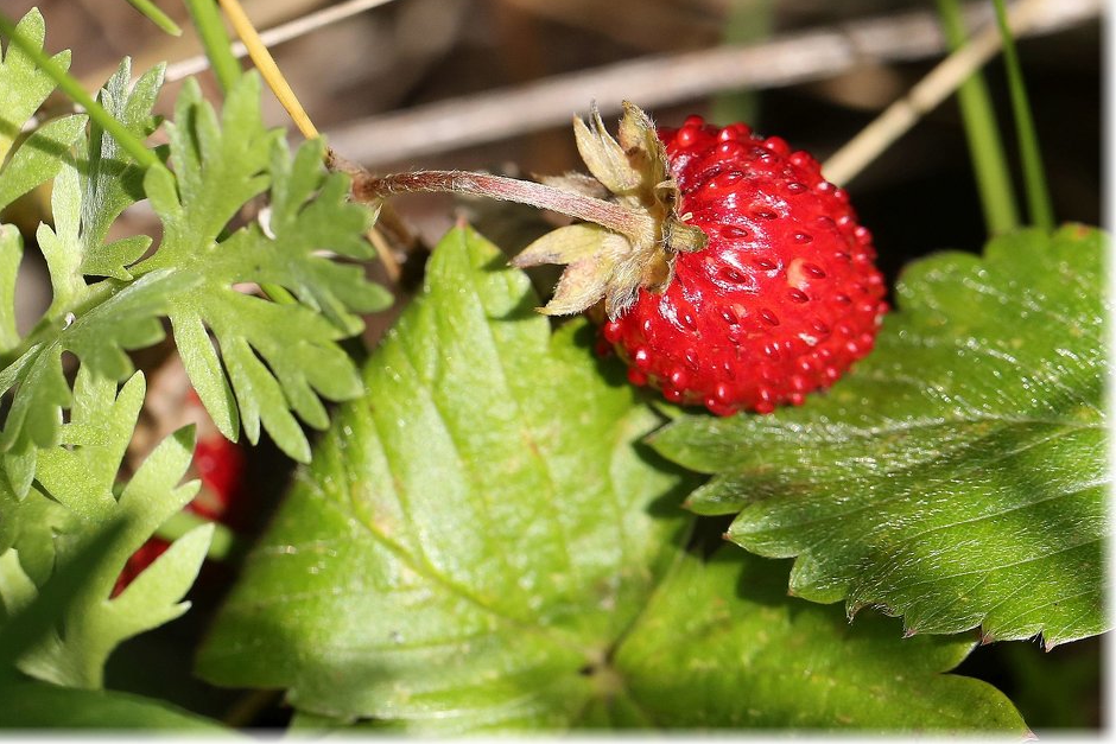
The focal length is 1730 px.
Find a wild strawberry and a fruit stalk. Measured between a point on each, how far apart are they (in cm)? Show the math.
Wild strawberry: at (701, 258), depth ≈ 7.4 cm
Fruit stalk: at (502, 194), depth ≈ 7.1 cm
Offset across the image ≈ 0.9 cm
Depth offset = 7.4 - 7.1 = 0.3 cm
Distance = sqrt(offset across the image^2 + depth offset^2) = sqrt(0.9^2 + 0.3^2) = 0.9 cm
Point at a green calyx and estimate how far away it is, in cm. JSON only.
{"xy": [606, 241], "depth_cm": 7.4}
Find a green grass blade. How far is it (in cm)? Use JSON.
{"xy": [969, 91], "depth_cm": 10.0}
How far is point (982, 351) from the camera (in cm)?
8.1
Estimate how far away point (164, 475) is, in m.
0.073
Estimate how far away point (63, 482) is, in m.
0.071
